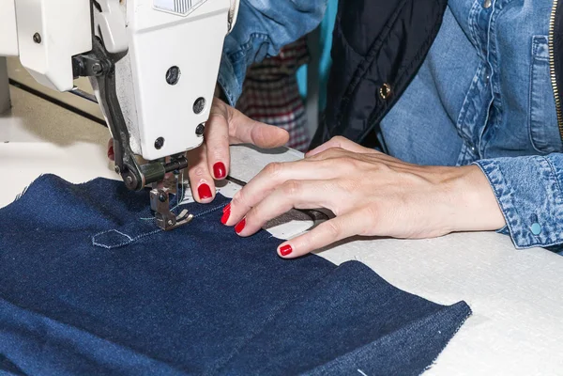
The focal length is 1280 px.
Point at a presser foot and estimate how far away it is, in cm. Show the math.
Pixel: (164, 211)
Endpoints: (150, 191), (179, 226)
Size in the image = sqrt((179 - 150)**2 + (226 - 191)**2) = 45 px
Real size ~ 3.0 cm
Depth = focal length * real size / size in the image = 1280 * 3.0 / 45 = 85.3 cm
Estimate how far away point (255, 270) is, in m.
0.82
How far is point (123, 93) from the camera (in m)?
0.78
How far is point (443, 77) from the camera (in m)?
1.01
